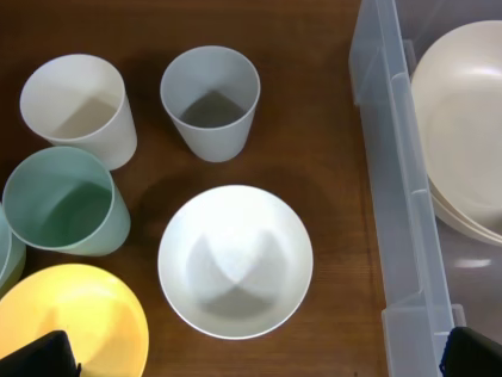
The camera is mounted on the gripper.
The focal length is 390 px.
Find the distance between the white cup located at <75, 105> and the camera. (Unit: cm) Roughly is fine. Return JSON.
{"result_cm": 34}

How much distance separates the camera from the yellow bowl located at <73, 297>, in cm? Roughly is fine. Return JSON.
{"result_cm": 32}

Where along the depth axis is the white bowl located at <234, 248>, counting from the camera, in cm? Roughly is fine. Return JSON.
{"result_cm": 35}

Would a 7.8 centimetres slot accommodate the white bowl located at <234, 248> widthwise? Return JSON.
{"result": false}

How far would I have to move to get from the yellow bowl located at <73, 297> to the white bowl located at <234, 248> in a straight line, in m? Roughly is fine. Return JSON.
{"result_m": 0.14}

